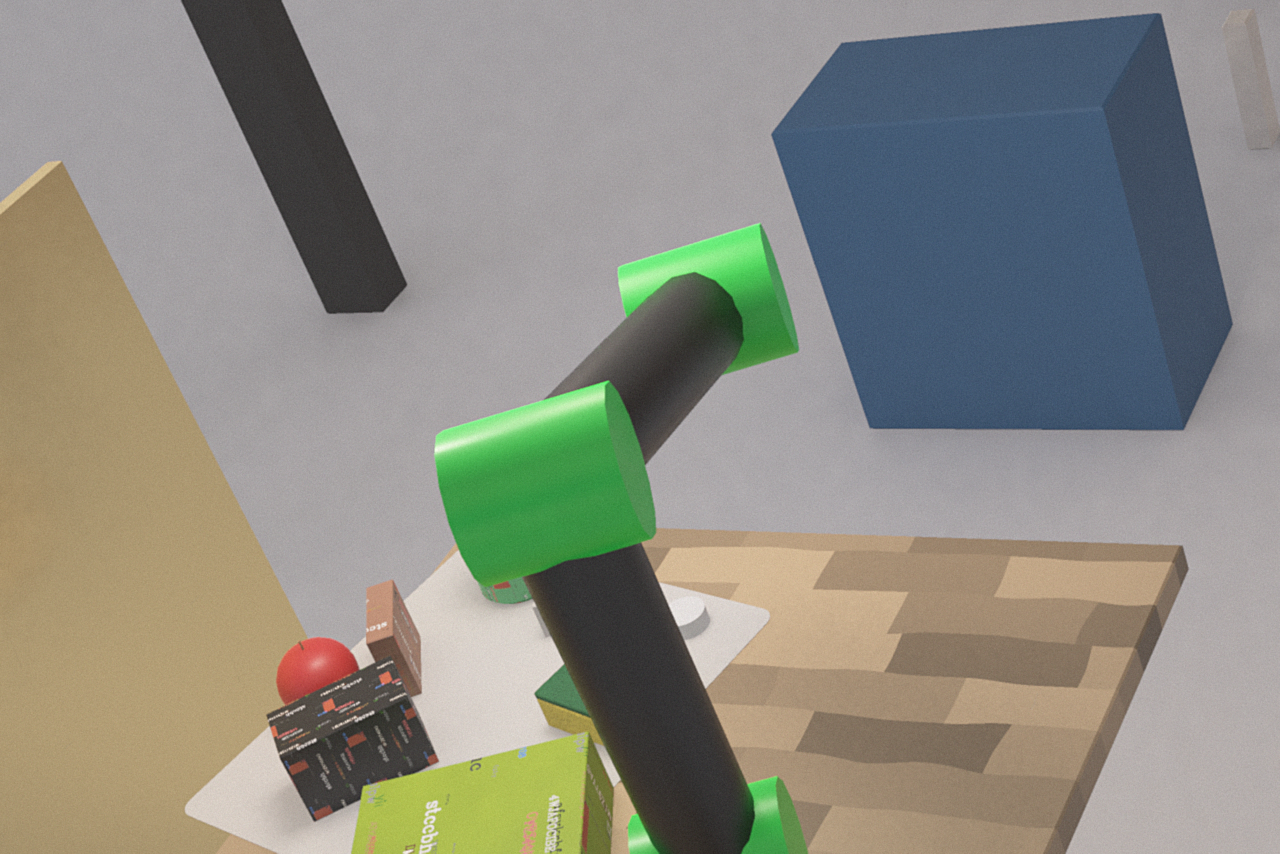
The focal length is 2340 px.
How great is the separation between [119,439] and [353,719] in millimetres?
526

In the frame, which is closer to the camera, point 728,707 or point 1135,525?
point 728,707

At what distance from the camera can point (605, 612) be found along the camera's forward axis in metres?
1.442

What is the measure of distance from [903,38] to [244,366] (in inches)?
63.55

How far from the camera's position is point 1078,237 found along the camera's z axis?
3.191 m

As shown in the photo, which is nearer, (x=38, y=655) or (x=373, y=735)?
(x=373, y=735)

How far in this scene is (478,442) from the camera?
4.575 feet

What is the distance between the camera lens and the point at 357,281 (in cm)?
444.4

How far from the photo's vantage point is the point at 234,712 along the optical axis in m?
2.508

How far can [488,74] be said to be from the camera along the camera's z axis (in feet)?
17.384

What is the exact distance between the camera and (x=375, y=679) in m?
2.025

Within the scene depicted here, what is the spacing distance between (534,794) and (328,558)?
1.998 metres

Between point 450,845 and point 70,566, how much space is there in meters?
0.663

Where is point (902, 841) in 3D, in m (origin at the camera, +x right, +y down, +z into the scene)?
(0.198, 0.312, 1.760)

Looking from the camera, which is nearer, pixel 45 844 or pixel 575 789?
pixel 575 789

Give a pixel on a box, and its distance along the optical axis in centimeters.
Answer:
(351, 737), 198.9 centimeters

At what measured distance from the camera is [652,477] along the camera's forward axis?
3.675 m

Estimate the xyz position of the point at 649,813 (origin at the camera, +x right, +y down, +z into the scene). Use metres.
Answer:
(0.006, 0.258, 1.562)
